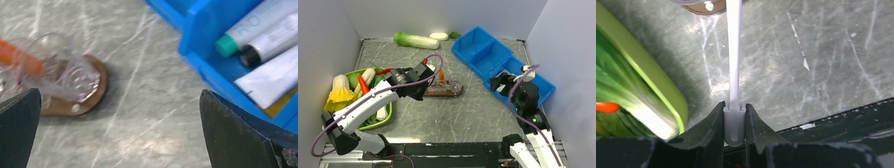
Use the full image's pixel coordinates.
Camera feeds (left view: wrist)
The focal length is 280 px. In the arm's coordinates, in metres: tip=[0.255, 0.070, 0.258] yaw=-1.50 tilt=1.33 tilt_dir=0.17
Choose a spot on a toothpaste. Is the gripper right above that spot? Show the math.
Toothpaste: pixel (2, 49)
Going straight down, the gripper lands at: (204, 151)
Offset right in the picture ≈ -0.241 m
Offset up in the picture ≈ 0.135 m
Picture right, in the arm's axes = (cos(yaw), sin(yaw)) = (cos(-1.50), sin(-1.50)) = (0.071, -0.997)
Picture up, in the arm's axes = (-sin(yaw), cos(yaw)) = (0.997, 0.071)
Move = offset right * picture right + offset up * picture up = -0.241 * (0.071, -0.997) + 0.135 * (0.997, 0.071) = (0.117, 0.250) m
New position = tip + move = (0.255, 0.070) + (0.117, 0.250) = (0.372, 0.320) m
Distance to move = sqrt(0.117^2 + 0.250^2) = 0.276 m
Lined up (within 0.02 m)? 0.276 >= 0.02, so no
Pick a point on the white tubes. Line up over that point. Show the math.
White tubes: pixel (295, 41)
Going straight down, the gripper lands at: (204, 151)
Offset right in the picture ≈ 0.131 m
Offset up in the picture ≈ 0.126 m
Picture right, in the arm's axes = (cos(yaw), sin(yaw)) = (cos(-1.50), sin(-1.50)) = (0.071, -0.997)
Picture up, in the arm's axes = (-sin(yaw), cos(yaw)) = (0.997, 0.071)
Move = offset right * picture right + offset up * picture up = 0.131 * (0.071, -0.997) + 0.126 * (0.997, 0.071) = (0.135, -0.122) m
New position = tip + move = (0.255, 0.070) + (0.135, -0.122) = (0.390, -0.052) m
Distance to move = sqrt(0.135^2 + (-0.122)^2) = 0.182 m
Lined up before moving (within 0.02 m)? 0.182 >= 0.02, so no
